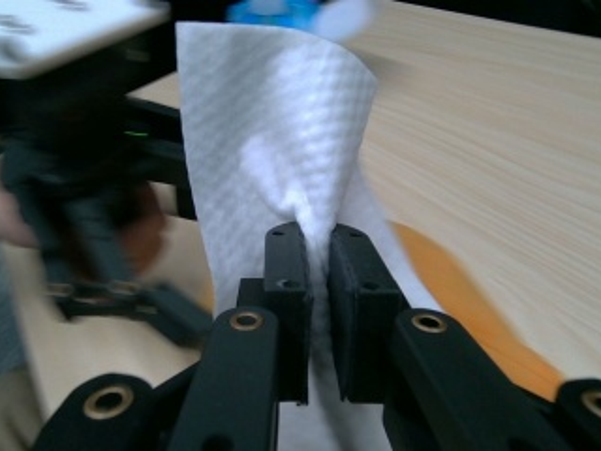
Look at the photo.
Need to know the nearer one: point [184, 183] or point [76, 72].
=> point [76, 72]
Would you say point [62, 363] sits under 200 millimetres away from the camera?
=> no
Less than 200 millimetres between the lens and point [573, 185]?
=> no
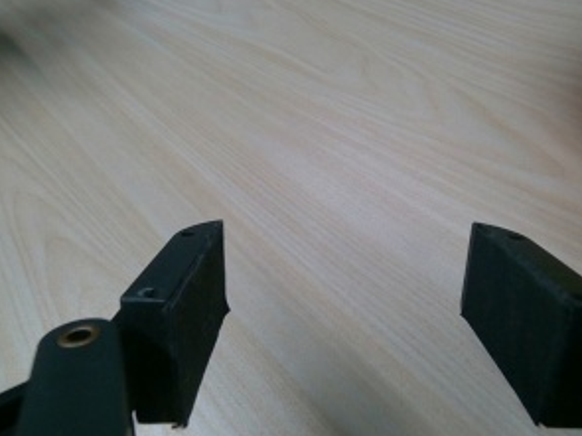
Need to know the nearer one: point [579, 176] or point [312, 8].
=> point [579, 176]
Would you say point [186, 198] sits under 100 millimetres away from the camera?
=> no
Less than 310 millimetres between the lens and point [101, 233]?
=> yes
